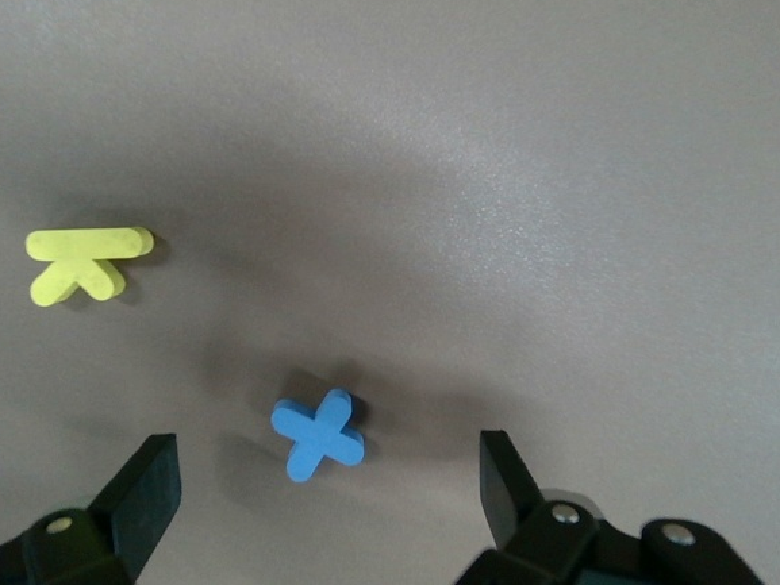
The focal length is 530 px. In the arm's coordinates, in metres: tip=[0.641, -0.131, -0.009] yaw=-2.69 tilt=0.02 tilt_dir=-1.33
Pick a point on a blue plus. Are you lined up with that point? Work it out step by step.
Blue plus: at (321, 433)
Spot straight below the gripper: (329, 453)
Offset right in the picture: about -0.001 m
Offset up in the picture: about 0.011 m
Picture right, in the arm's axes = (cos(yaw), sin(yaw)) = (cos(-2.69), sin(-2.69)) = (-0.900, -0.436)
Picture up, in the arm's axes = (-sin(yaw), cos(yaw)) = (0.436, -0.900)
Move = offset right * picture right + offset up * picture up = -0.001 * (-0.900, -0.436) + 0.011 * (0.436, -0.900) = (0.006, -0.009) m
Target = tip + move = (0.641, -0.131) + (0.006, -0.009) = (0.647, -0.140) m
Distance to move = sqrt(0.006^2 + (-0.009)^2) = 0.011 m
Lined up (within 0.02 m)? 0.011 < 0.02, so yes
